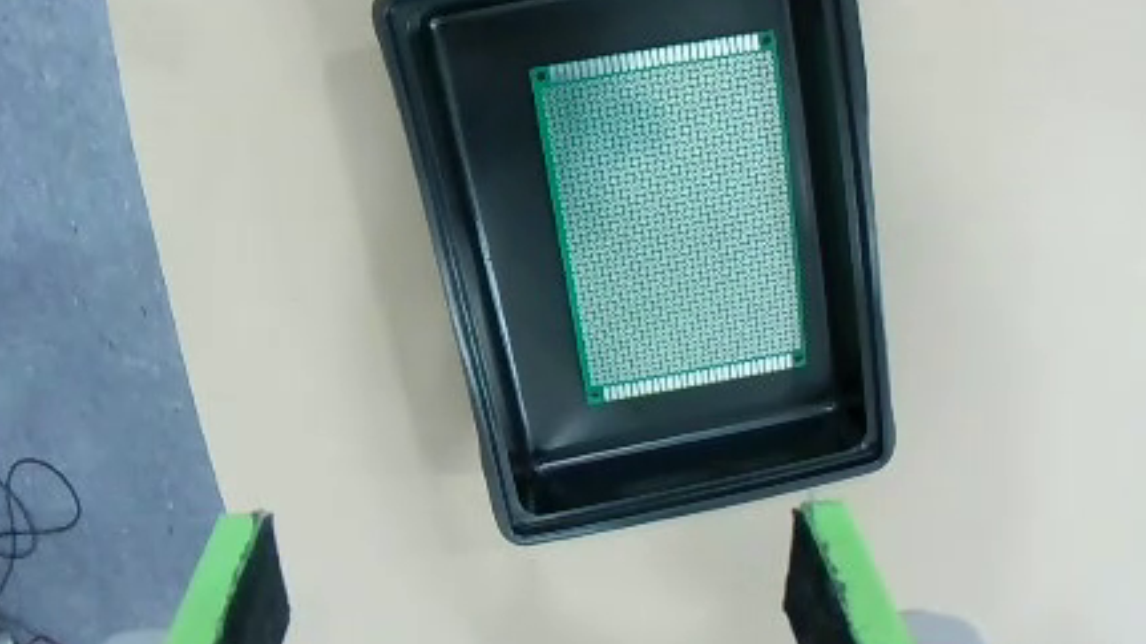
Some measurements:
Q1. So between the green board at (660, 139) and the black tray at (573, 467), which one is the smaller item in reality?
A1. The green board.

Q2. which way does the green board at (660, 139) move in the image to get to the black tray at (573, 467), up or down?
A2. Down.

